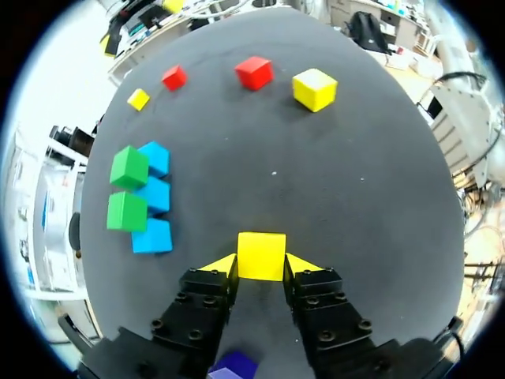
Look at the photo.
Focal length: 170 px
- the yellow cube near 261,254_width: 1.2in
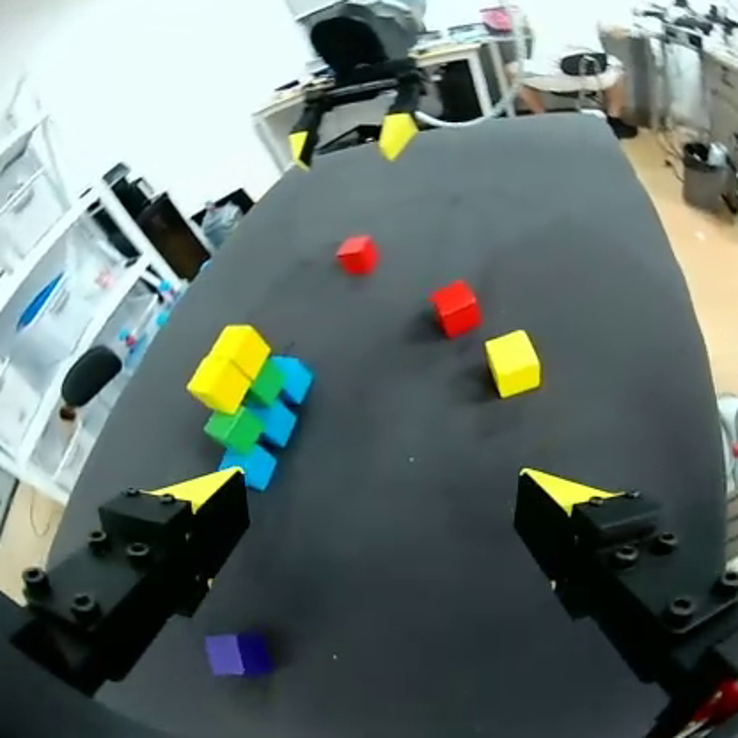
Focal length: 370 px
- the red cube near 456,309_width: 1.4in
